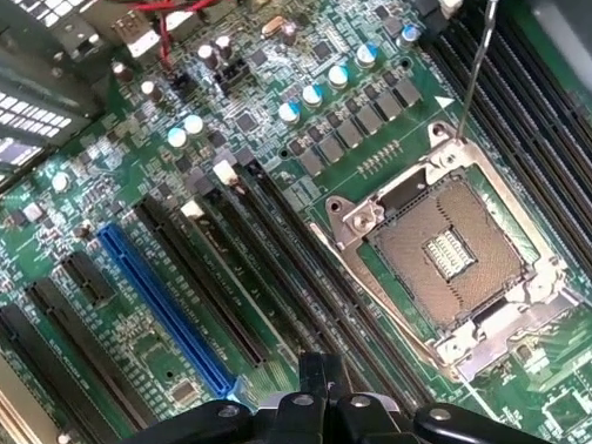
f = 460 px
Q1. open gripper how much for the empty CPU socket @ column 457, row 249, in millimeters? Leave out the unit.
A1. 49

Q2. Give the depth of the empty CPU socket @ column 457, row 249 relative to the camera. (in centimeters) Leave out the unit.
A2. 20.7

